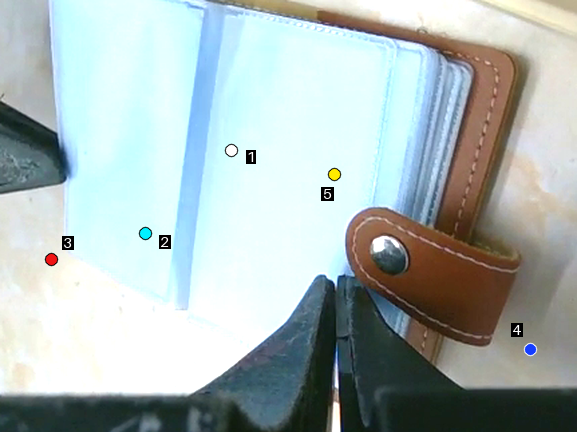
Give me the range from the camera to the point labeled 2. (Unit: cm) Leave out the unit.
19.3

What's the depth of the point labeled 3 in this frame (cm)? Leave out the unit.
27.1

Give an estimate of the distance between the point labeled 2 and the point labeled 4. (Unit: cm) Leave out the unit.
12.3

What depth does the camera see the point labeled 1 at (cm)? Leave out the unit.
16.7

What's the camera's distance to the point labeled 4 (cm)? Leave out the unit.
13.0

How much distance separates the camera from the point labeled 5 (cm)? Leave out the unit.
14.7

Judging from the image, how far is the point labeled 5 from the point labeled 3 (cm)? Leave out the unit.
17.2

